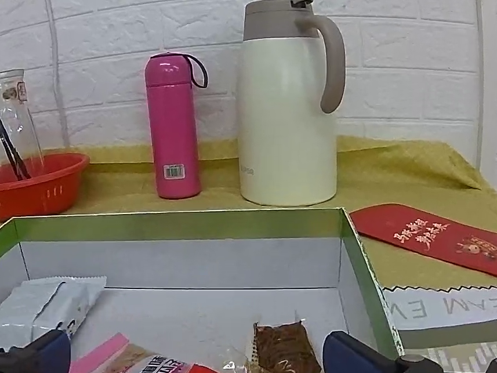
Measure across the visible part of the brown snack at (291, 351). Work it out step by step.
Real size ≈ 3.1 cm
Opposite edges: (259, 364), (310, 344)
Size in pixels = √((310 - 259)² + (364 - 344)²) = 55 px
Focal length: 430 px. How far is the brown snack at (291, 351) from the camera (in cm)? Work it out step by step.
Distance = focal length · real size / size in pixels = 430 · 3.1 / 55 = 24.2 cm
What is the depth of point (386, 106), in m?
0.578
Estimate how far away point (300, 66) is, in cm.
47.5
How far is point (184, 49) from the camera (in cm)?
59.9
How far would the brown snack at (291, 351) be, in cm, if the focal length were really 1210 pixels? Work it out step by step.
Distance = focal length · real size / size in pixels = 1210 · 3.1 / 55 = 68.2 cm
